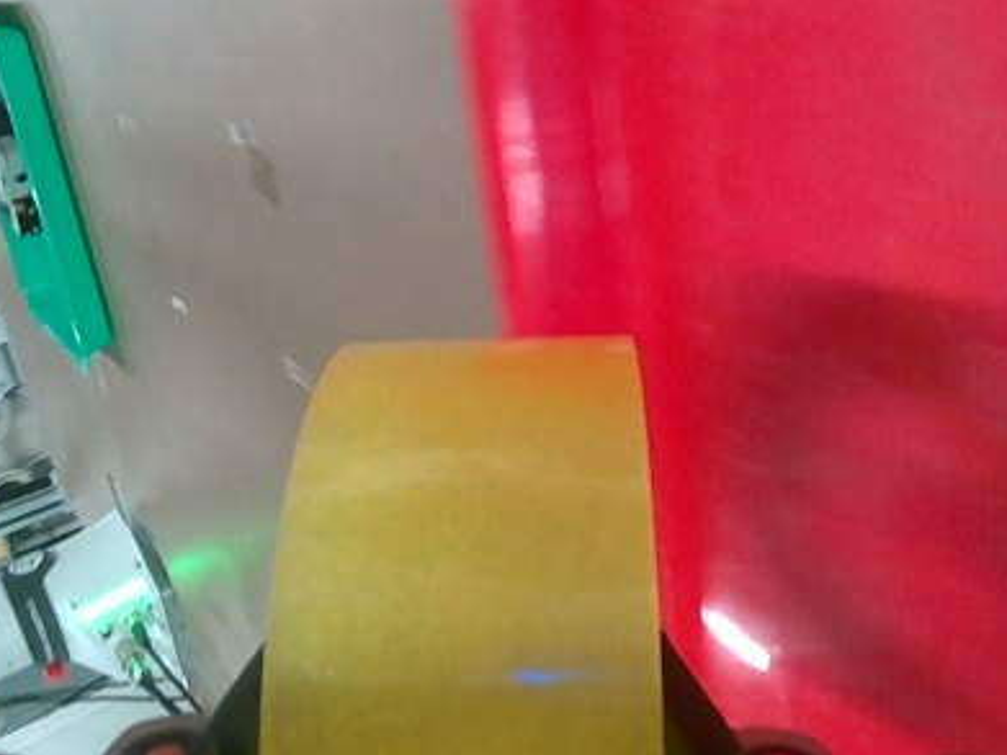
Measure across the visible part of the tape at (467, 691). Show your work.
Physical size ≈ 4.9 cm
Edges: (271, 631), (658, 631)
Apparent size = 658 - 271 = 387 px
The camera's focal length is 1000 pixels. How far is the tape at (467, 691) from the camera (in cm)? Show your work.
Depth = focal length × physical size / apparent size = 1000 × 4.9 / 387 = 12.7 cm
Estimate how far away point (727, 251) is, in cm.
24.5
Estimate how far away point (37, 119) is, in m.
0.84
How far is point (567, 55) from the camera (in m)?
0.25
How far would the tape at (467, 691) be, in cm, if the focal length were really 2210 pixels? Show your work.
Depth = focal length × physical size / apparent size = 2210 × 4.9 / 387 = 28.0 cm
